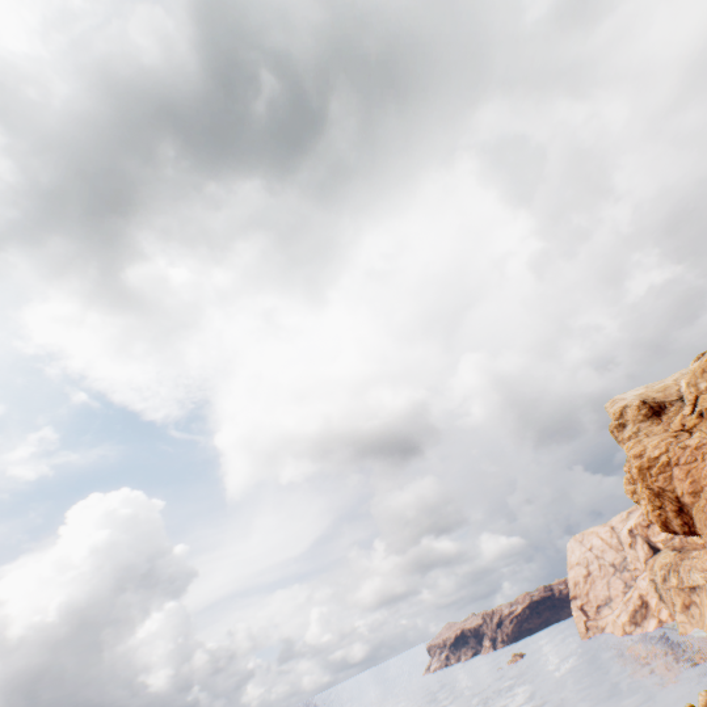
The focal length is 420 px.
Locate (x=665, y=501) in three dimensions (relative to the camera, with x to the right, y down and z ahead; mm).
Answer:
(42713, 20625, 56045)

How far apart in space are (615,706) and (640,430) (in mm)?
53248

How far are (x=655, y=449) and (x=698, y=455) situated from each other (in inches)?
234

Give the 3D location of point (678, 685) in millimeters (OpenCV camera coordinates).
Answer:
(57103, 58647, 70514)

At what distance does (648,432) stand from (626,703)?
171 feet

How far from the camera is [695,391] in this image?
60281 mm

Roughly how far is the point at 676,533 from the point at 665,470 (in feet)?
32.1

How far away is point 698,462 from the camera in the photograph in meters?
51.6

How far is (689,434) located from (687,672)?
52.7 metres

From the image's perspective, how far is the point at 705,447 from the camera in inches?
2012

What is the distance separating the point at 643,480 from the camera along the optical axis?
5770 centimetres

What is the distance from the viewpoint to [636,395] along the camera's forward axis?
239 feet

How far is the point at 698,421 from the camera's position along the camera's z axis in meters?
57.3

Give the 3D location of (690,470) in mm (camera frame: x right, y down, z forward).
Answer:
(42805, 15151, 52150)

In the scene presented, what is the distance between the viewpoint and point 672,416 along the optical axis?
6411 centimetres

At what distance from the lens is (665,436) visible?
59010 millimetres

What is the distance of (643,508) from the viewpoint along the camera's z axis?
199 feet
